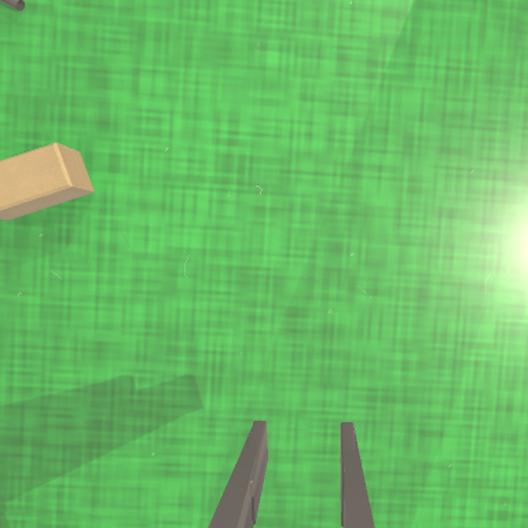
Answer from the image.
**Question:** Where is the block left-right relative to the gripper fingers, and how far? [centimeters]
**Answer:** Left 13.1 cm

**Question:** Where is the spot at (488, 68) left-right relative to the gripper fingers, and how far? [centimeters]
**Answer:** Right 9.3 cm

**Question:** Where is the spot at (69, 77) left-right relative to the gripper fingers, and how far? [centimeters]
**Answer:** Left 12.6 cm

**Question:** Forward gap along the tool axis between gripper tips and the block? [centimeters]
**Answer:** Approximately 6.9 cm

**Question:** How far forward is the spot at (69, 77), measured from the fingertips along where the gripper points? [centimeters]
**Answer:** Approximately 10.7 cm

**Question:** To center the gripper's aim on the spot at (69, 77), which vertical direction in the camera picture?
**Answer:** Up

